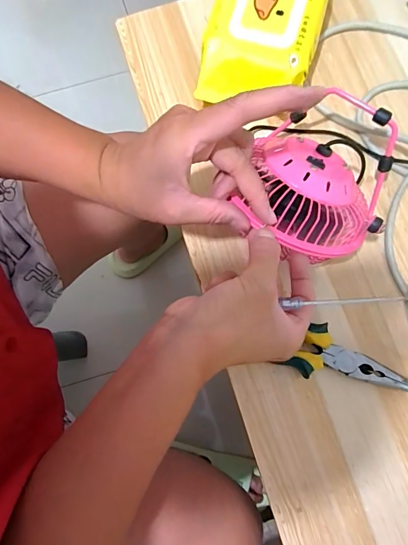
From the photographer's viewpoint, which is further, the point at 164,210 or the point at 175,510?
the point at 175,510

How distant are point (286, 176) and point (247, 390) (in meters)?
0.186

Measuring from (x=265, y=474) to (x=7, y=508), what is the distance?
0.673 ft

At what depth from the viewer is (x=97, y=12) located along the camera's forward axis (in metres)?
1.258

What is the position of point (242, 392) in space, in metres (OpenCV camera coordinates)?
(0.034, 0.112, 0.322)

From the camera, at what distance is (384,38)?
42.9cm

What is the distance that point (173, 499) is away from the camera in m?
0.293

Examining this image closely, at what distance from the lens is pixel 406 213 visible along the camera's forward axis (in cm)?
37.0

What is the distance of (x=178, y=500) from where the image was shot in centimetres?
29.2

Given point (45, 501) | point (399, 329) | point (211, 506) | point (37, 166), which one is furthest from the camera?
point (399, 329)

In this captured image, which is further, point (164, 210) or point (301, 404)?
point (301, 404)

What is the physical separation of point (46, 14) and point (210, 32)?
122.1cm

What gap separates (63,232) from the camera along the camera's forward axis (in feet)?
1.296

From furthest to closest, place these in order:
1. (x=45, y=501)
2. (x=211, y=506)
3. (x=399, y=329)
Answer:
(x=399, y=329), (x=211, y=506), (x=45, y=501)

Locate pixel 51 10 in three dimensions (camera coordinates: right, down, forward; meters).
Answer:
(-0.522, -0.872, 1.260)

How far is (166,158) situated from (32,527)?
23.2 cm

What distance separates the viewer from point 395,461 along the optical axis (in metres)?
0.307

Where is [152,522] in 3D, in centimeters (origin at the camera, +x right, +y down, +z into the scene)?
(-4.4, 21.0, 27.8)

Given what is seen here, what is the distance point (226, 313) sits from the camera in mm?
212

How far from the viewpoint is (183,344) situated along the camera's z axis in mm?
207

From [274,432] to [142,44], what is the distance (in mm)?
465

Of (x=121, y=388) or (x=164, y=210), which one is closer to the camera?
(x=121, y=388)

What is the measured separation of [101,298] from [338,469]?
2.171 ft
